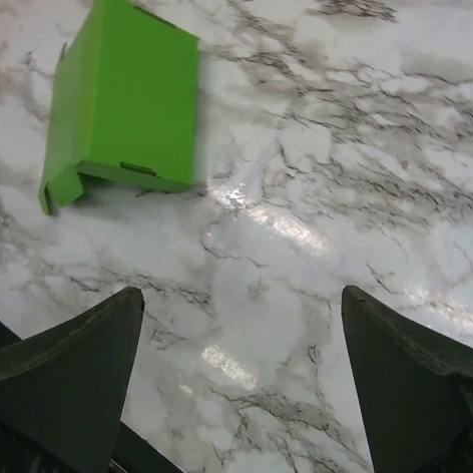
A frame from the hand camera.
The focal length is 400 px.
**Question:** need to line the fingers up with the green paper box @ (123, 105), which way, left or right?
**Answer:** Should be left.

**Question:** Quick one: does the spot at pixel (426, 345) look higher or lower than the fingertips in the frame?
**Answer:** The spot at pixel (426, 345) is lower in the frame.

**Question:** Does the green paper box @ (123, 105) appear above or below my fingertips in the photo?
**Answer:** The green paper box @ (123, 105) appears above the fingertips in the photo.

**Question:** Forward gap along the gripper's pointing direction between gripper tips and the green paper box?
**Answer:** Still 16.8 cm.

